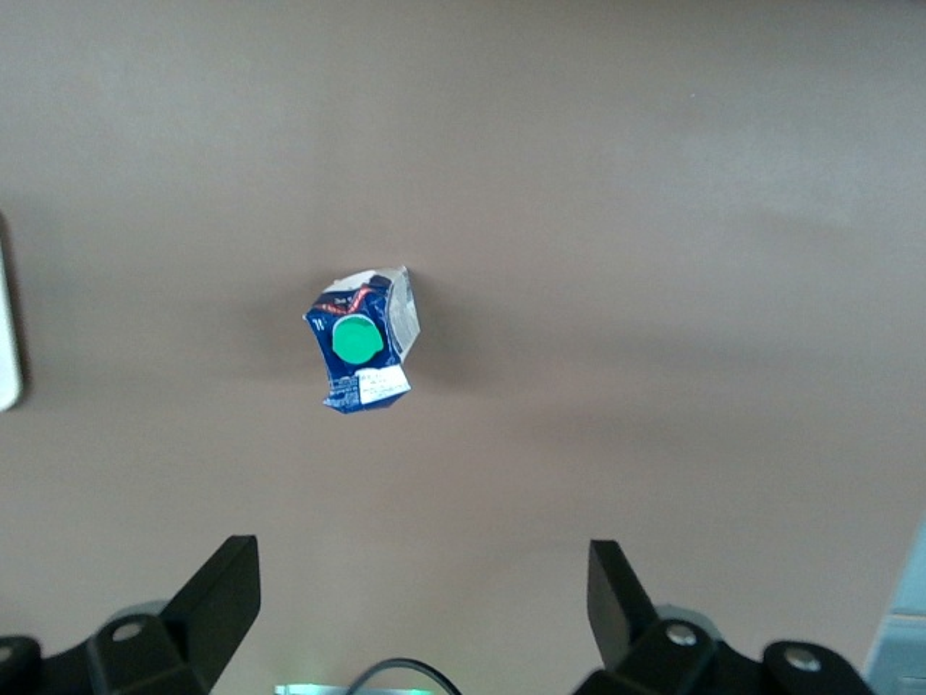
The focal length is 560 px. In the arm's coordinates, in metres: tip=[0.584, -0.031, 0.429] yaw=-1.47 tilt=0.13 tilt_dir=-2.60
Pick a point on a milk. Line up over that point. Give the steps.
Milk: pixel (359, 340)
Going straight down, the gripper lands at: (429, 314)
Offset right in the image ≈ -0.048 m
Offset up in the image ≈ 0.014 m (measured parallel to the ground, though from here the point appears below the landing spot)
Image right, in the arm's axes = (cos(yaw), sin(yaw)) = (cos(-1.47), sin(-1.47)) = (0.101, -0.995)
Image up, in the arm's axes = (-sin(yaw), cos(yaw)) = (0.995, 0.101)
Move = offset right * image right + offset up * image up = -0.048 * (0.101, -0.995) + 0.014 * (0.995, 0.101) = (0.009, 0.049) m
Goal = tip + move = (0.584, -0.031) + (0.009, 0.049) = (0.593, 0.018) m
Distance to move = sqrt(0.009^2 + 0.049^2) = 0.050 m
Already lined up (within 0.02 m)? 0.050 >= 0.02, so no
